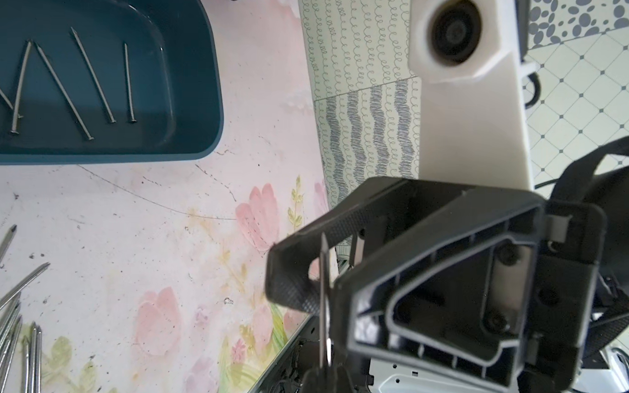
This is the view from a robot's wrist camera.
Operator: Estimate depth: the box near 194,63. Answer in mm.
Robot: 342
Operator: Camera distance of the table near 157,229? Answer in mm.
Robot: 333
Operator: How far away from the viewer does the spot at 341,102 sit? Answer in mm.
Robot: 739
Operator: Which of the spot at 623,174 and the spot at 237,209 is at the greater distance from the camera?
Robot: spot at 237,209
